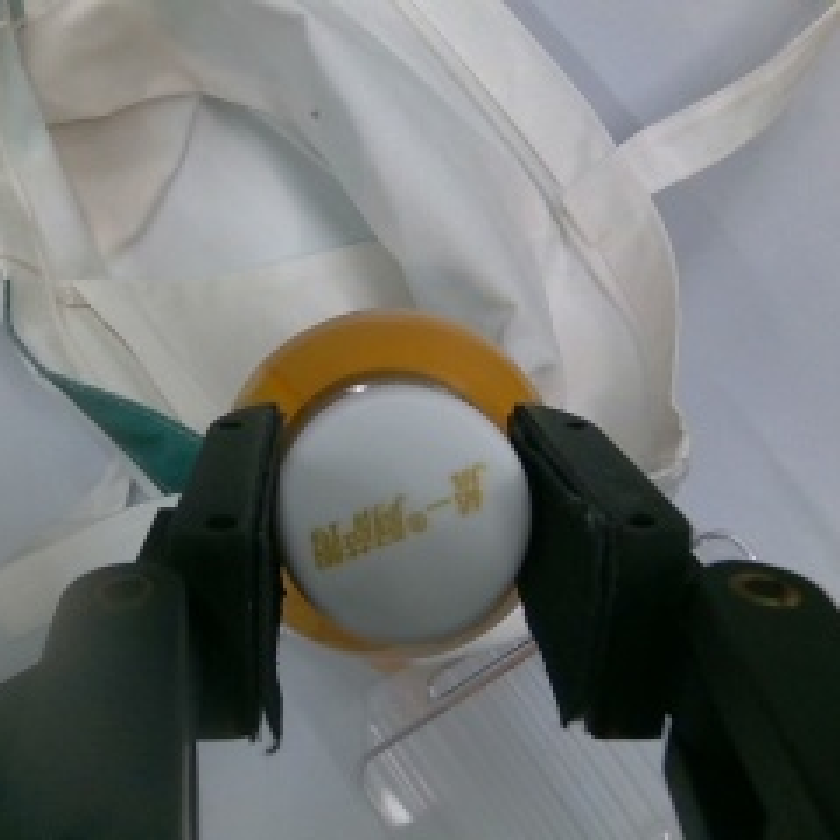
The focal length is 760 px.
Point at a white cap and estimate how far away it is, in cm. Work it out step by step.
Location: (404, 491)
Edge pixels: (404, 386), (404, 642)
Apparent span = 642 − 386 = 256 px
Actual span ≈ 3.0 cm
Depth = focal length × actual span / apparent span = 760 × 3.0 / 256 = 8.9 cm
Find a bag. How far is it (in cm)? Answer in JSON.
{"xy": [232, 169], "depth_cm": 33.3}
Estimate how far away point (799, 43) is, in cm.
28.0
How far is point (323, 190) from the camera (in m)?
0.333
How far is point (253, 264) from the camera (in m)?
0.333
